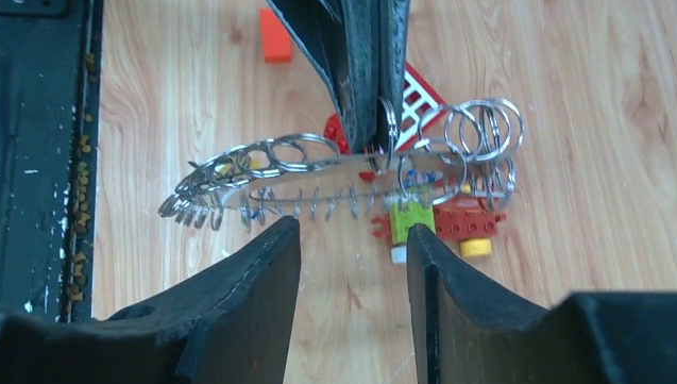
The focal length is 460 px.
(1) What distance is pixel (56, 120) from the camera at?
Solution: 39.1 centimeters from the camera.
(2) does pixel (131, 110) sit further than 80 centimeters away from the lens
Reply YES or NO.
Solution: NO.
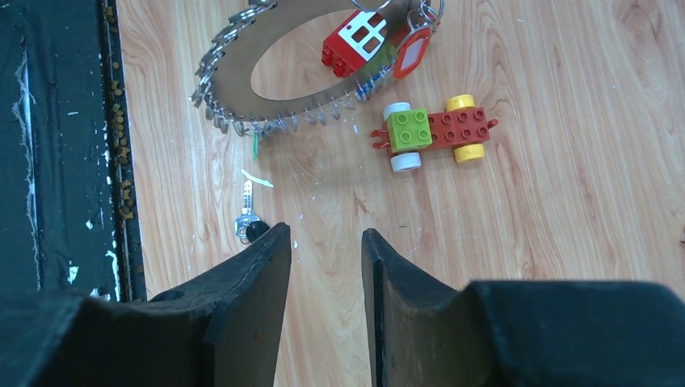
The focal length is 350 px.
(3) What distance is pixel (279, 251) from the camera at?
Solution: 12.4 centimeters from the camera.
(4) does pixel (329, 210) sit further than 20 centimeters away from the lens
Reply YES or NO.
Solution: YES.
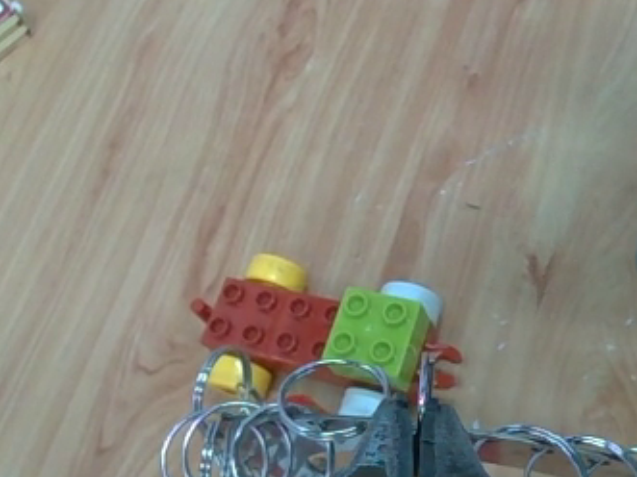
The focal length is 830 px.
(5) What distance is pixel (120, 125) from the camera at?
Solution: 47.4 centimeters from the camera.
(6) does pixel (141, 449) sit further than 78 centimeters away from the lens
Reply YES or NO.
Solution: NO.
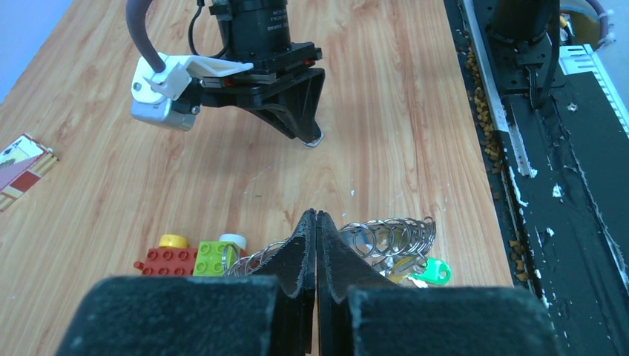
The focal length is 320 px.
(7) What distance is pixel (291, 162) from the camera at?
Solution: 37.1 centimeters from the camera.
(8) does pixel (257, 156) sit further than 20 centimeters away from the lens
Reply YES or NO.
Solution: YES.
